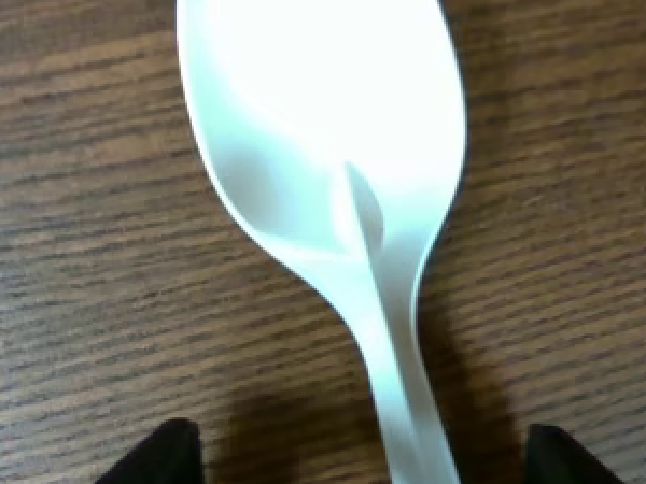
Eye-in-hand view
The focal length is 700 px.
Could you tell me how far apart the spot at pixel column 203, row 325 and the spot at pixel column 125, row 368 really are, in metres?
0.013 metres

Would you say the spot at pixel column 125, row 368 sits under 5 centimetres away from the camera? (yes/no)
no

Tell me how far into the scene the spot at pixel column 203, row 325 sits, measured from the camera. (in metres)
0.107 metres

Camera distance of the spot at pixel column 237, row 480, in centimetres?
10.6 centimetres

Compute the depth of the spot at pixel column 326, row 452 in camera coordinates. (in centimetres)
10.5 centimetres

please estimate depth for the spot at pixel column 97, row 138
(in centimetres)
10.9 centimetres

